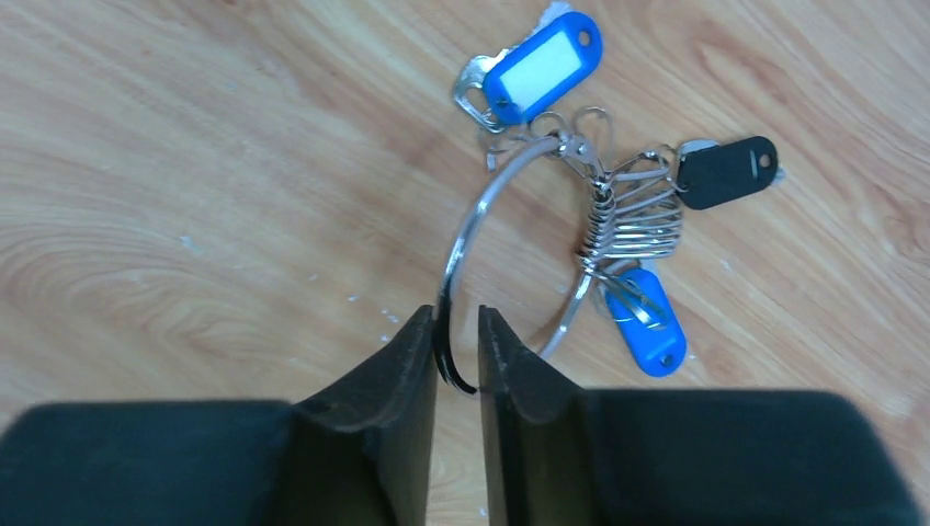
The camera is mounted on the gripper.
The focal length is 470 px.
From end to end, how long is the blue tag at pixel (553, 60)? (Unit: centimeters) Digits only.
4.4

Estimate the distance that separates the blue tag at pixel (553, 60) and the black tag at pixel (725, 172). (Unit: centimeters) Digits only.
8.1

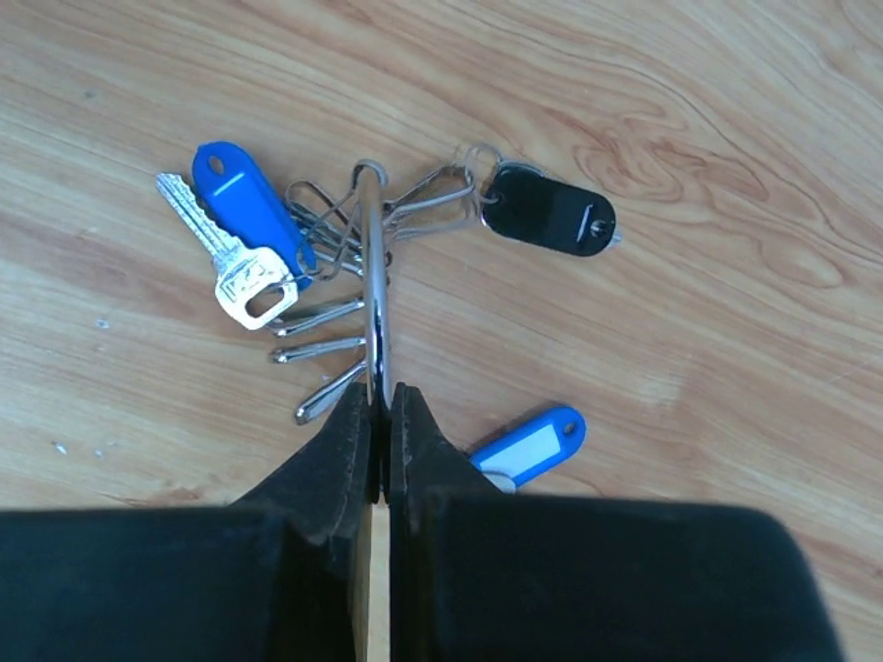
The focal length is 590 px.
Estimate the distance that separates the black tag at pixel (542, 213) and the blue-tagged key at pixel (237, 193). (Unit: centimeters) Digits only.
9.8

